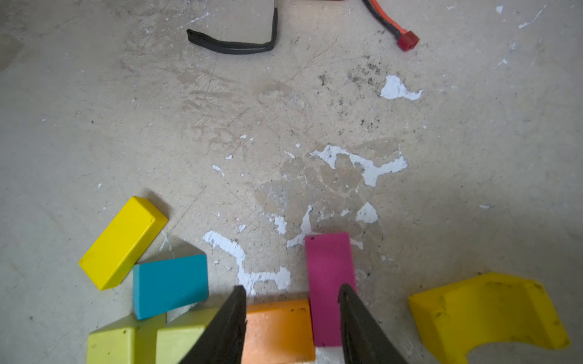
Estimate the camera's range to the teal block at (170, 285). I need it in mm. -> 133 millimeters
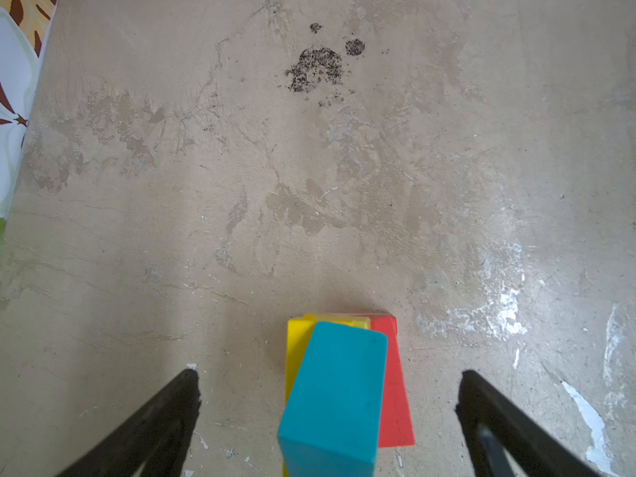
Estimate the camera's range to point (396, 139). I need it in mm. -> 232 millimeters
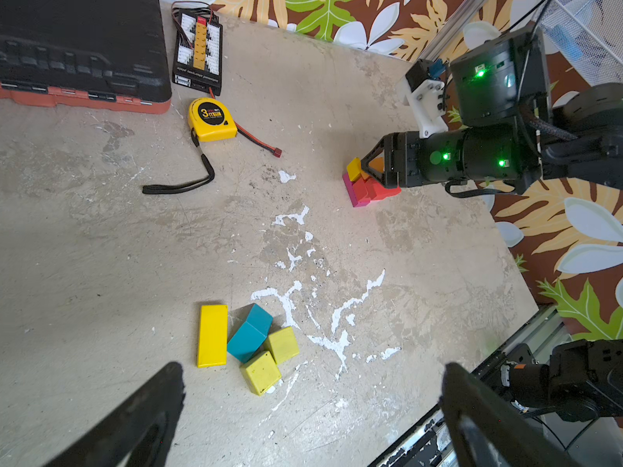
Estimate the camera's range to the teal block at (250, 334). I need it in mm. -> 292 millimeters
